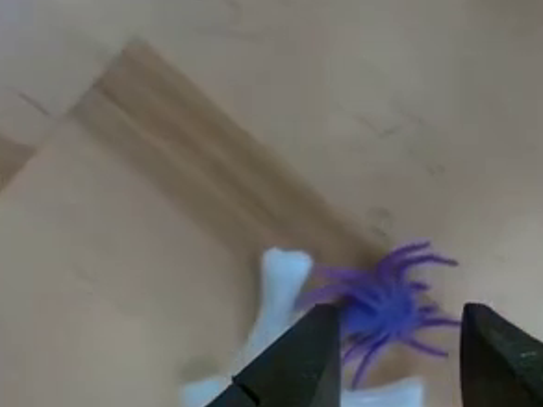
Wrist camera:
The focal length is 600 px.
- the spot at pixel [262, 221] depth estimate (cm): 11.3
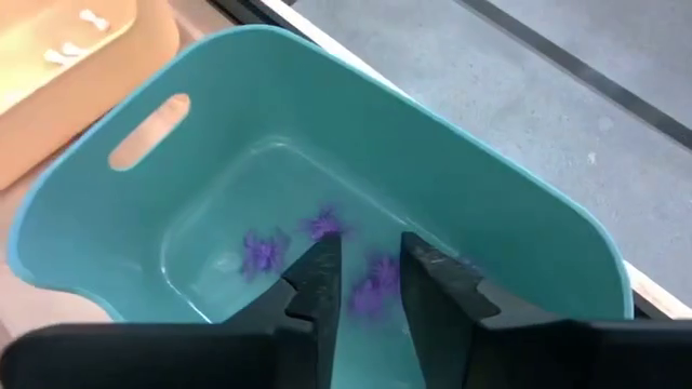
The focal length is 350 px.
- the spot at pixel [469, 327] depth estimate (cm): 6.2
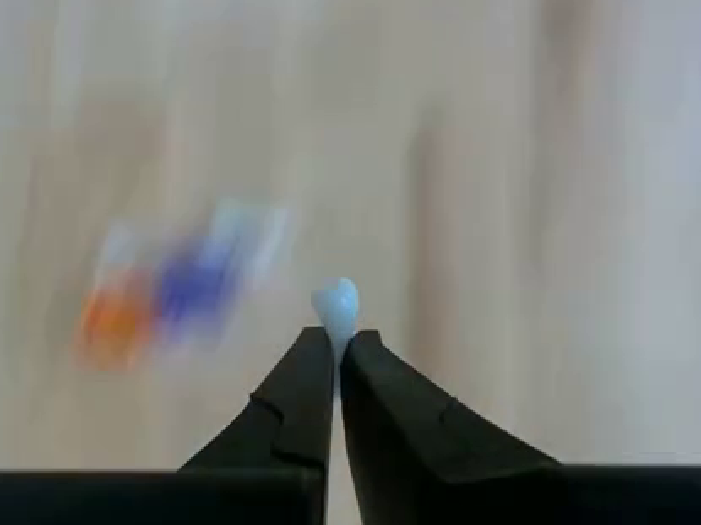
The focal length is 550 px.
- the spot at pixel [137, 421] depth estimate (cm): 17.3
